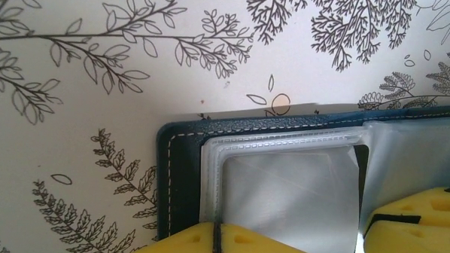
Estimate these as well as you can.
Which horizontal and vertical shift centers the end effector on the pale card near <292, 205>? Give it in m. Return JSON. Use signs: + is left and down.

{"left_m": -0.03, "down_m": 0.00}

